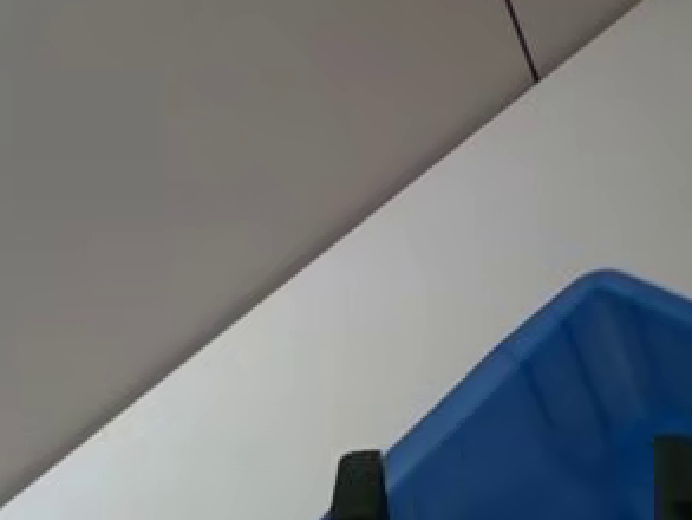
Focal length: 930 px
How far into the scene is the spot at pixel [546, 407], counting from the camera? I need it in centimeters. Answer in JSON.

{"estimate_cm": 34.5}

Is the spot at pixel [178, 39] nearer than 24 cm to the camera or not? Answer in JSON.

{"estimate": false}

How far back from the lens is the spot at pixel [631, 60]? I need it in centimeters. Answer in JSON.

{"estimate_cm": 59.3}

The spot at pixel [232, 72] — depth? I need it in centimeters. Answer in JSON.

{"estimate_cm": 51.6}

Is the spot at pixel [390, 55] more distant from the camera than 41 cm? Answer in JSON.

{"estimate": true}

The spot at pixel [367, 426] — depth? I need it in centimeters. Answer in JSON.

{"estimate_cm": 44.5}

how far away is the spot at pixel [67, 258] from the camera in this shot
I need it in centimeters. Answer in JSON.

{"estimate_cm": 50.1}

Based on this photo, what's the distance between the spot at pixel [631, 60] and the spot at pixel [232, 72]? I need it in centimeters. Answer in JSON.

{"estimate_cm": 26.4}

